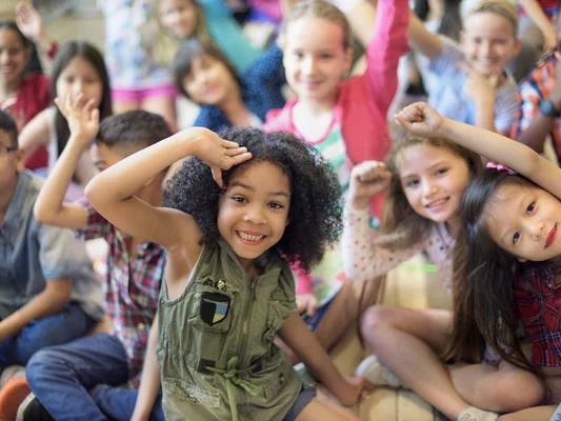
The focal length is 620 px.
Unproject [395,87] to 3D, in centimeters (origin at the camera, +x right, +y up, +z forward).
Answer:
(31, 34, 170)

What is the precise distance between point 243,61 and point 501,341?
1.36 m

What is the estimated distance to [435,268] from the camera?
1.85m

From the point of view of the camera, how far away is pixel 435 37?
6.32 feet

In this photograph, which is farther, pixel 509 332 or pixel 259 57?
pixel 259 57

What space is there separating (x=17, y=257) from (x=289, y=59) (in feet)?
2.84

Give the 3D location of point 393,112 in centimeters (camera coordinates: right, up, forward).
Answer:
(41, 36, 224)

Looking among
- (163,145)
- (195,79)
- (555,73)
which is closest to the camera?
(163,145)

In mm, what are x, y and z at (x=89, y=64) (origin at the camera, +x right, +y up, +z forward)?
(-589, 451, 1905)

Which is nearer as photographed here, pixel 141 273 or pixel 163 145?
pixel 163 145

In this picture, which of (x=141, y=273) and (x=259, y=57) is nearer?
(x=141, y=273)

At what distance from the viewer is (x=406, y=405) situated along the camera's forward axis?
4.48ft

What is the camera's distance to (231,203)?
110cm

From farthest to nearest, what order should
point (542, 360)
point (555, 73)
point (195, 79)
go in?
point (195, 79)
point (555, 73)
point (542, 360)

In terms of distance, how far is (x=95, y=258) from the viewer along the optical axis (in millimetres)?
1935

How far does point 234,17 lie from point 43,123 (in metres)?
1.29

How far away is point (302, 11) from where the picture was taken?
1689 millimetres

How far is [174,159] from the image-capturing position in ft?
3.34

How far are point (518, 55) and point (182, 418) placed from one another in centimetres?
173

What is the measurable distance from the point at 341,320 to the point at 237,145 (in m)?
0.66

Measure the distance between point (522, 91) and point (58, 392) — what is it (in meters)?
1.55

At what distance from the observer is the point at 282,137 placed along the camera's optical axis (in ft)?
3.73

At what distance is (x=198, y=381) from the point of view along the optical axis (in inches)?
44.2
